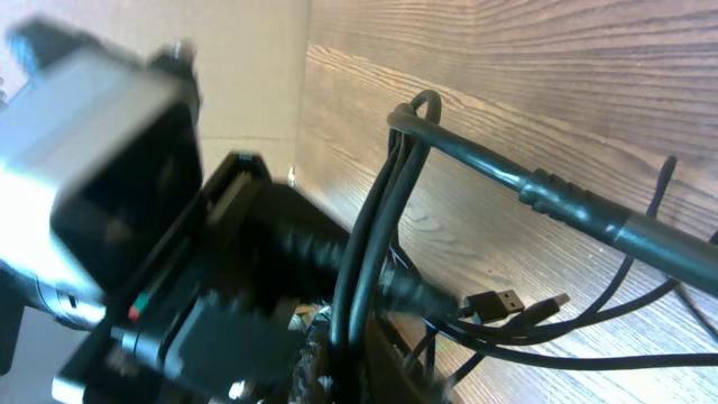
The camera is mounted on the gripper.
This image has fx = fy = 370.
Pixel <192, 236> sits 12.4 centimetres from the camera.
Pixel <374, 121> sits 58.7 centimetres from the camera.
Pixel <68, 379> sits 9.7 centimetres from the camera.
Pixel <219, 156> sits 82.9 centimetres from the camera.
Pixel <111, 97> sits 7.4 centimetres from the camera.
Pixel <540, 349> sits 35.0 centimetres from the camera.
